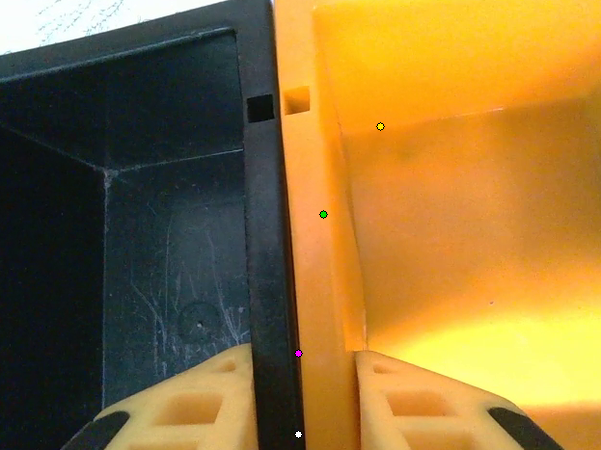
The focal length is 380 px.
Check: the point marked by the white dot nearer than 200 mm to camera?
Yes

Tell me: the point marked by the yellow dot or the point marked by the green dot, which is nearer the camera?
The point marked by the green dot

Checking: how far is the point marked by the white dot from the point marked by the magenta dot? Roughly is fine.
16 mm

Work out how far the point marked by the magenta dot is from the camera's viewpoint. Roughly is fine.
80 mm

